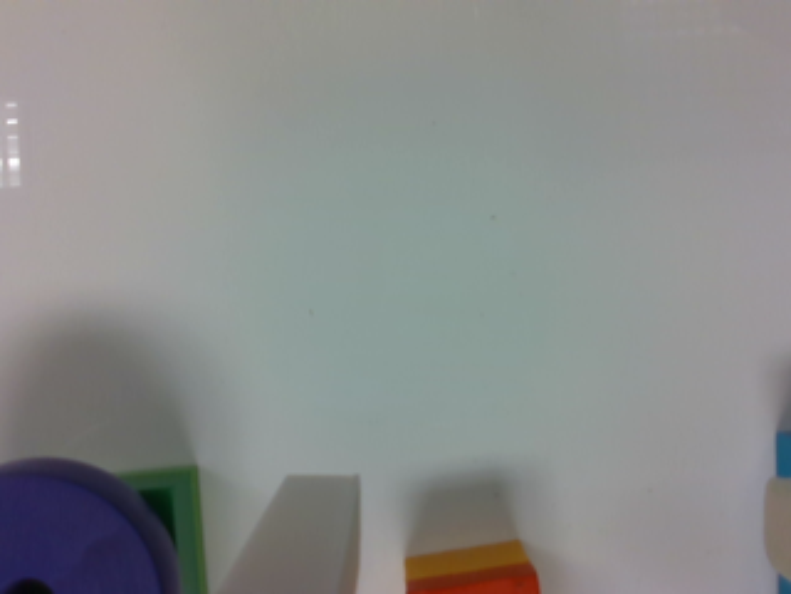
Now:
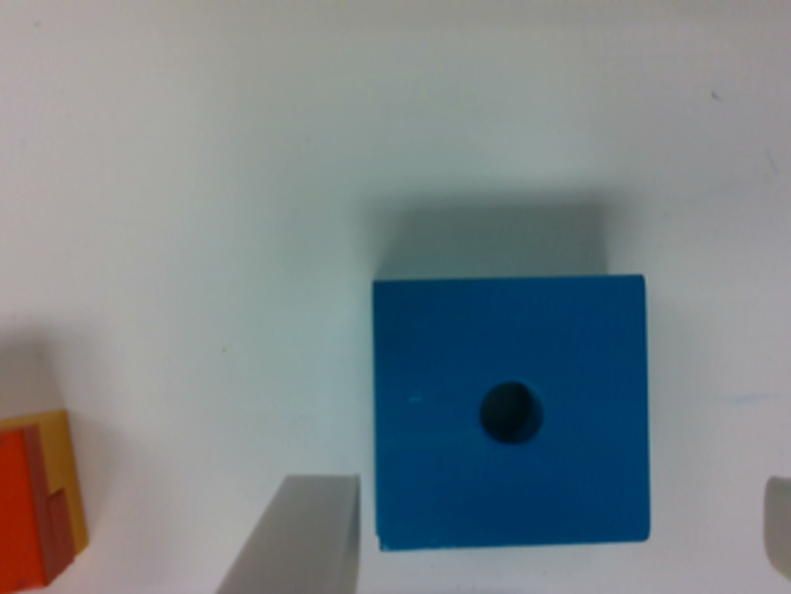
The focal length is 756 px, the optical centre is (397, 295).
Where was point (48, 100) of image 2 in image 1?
[501, 281]
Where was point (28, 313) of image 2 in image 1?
[487, 458]
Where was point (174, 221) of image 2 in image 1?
[605, 380]
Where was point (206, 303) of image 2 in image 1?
[632, 448]
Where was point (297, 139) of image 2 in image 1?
[708, 308]
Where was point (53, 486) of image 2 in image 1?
out of view
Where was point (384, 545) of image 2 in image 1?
out of view
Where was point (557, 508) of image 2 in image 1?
out of view
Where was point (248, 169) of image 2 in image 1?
[666, 335]
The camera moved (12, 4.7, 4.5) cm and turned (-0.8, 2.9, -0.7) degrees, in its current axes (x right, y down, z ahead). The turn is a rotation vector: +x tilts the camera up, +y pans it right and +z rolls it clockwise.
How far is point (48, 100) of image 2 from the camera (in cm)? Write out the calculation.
In image 1: (501, 281)
Lens distortion: small
With the camera's turn undone = (501, 281) rotated by (0.8, -2.9, 0.7) degrees = (463, 272)
Disparity in x = 463 − 48 = 415 px
Pixels from centre = 463 − 397 = 66 px
Depth = (focal length × move right − pixels from centre × move ahead) ÷ disparity = (756 × 12 − 66 × 4.5) ÷ 415 = (9072 − 297) ÷ 415 = 8775 ÷ 415 = 21.1 cm
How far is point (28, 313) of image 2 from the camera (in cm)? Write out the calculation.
In image 1: (487, 458)
Lens distortion: small
With the camera's turn undone = (487, 458) rotated by (0.8, -2.9, 0.7) degrees = (446, 447)
Disparity in x = 446 − 28 = 418 px
Pixels from centre = 446 − 397 = 49 px
Depth = (focal length × move right − pixels from centre × move ahead) ÷ disparity = (756 × 12 − 49 × 4.5) ÷ 418 = (9072 − 220.5) ÷ 418 = 8851.5 ÷ 418 = 21.2 cm
